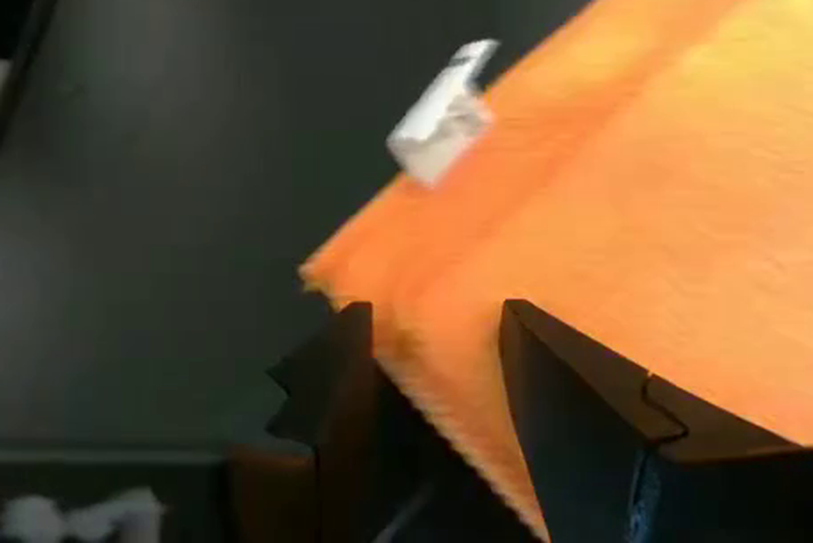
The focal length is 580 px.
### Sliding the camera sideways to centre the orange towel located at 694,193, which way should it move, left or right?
Right

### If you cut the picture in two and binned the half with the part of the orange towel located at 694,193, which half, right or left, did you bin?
Right

